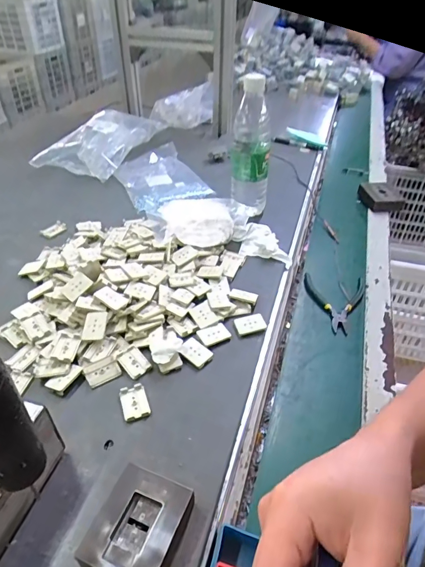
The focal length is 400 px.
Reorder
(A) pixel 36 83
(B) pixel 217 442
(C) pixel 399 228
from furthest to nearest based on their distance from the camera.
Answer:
(A) pixel 36 83, (C) pixel 399 228, (B) pixel 217 442

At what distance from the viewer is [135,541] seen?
323mm

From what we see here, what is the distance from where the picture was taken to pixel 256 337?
509mm

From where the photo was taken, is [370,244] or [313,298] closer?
[313,298]

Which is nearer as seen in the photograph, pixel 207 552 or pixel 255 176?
pixel 207 552

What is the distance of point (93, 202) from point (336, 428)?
1.857 feet

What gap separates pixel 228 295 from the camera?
547 millimetres

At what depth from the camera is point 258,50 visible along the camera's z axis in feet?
4.49

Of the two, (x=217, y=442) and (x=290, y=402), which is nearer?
(x=217, y=442)

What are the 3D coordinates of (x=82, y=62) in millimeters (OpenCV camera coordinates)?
(-740, -1260, 2295)

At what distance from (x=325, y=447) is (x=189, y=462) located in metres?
0.17

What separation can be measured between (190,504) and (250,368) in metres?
0.18

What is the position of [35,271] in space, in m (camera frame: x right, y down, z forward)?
(-0.256, -0.018, 0.581)

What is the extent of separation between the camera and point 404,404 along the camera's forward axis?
29.7 cm

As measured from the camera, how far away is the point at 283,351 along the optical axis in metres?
0.56

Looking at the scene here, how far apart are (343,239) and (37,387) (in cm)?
55.8

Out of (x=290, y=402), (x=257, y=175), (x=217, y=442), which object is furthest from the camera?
(x=257, y=175)

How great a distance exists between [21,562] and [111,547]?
79mm

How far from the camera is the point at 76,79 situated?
2.31 meters

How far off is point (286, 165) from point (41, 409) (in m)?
0.71

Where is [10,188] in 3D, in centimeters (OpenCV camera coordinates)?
(-38.9, -18.4, 77.6)

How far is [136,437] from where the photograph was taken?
0.41m

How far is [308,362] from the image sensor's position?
1.701ft
